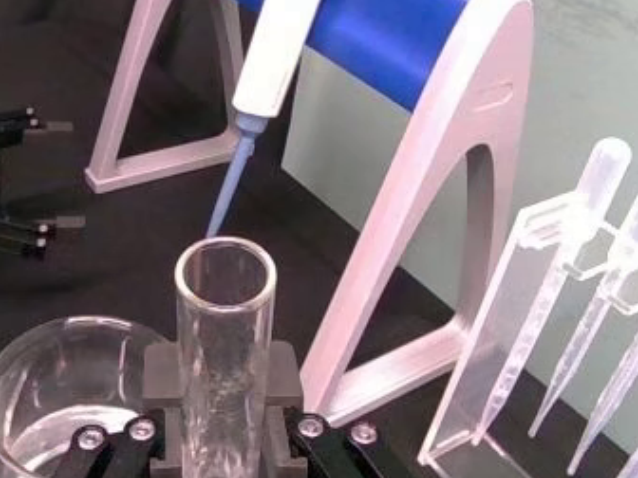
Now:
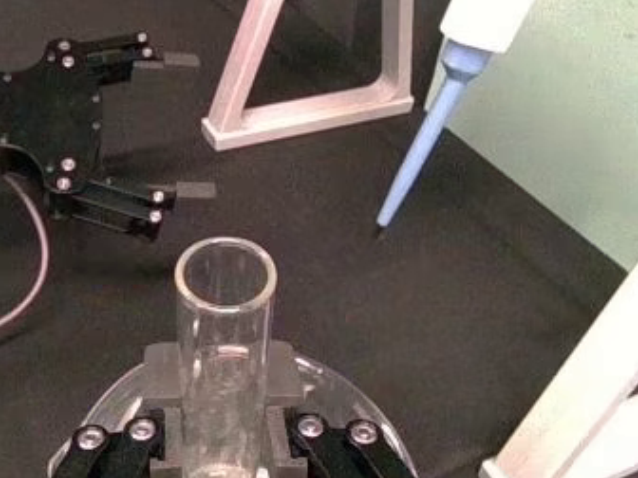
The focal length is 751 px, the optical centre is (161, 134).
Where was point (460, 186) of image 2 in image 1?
[285, 210]
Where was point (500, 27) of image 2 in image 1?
[270, 100]
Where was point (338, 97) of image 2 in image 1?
[193, 146]
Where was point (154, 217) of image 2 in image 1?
[40, 243]
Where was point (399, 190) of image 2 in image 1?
[216, 218]
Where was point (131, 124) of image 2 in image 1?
[28, 175]
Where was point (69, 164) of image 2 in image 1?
out of view
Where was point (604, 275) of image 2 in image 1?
hidden
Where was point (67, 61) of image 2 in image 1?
out of view
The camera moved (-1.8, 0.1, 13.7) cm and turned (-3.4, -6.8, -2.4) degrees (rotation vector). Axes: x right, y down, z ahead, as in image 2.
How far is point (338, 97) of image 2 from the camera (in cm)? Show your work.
Match in image 1: (193, 146)
Lens distortion: small
Corrected for the turn = (193, 146) rotated by (3.4, 6.8, 2.4) degrees = (284, 104)
Shift in x = 284 - 338 = -54 px
Pixels from centre = 284 - 161 = 123 px
Depth = (focal length * move right - pixels from centre * move ahead) / shift = (751 * (-1.8) - 123 * 13.7) / (-54) = (-1351.8 - 1685.1) / (-54) = -3036.9 / (-54) = 56.2 cm
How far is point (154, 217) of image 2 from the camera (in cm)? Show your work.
Match in image 1: (40, 243)
Lens distortion: small
Corrected for the turn = (40, 243) rotated by (3.4, 6.8, 2.4) degrees = (127, 194)
Shift in x = 127 - 154 = -27 px
Pixels from centre = 127 - 161 = -34 px
Depth = (focal length * move right - pixels from centre * move ahead) / shift = (751 * (-1.8) - (-34) * 13.7) / (-27) = (-1351.8 - (-465.8)) / (-27) = -886 / (-27) = 32.8 cm
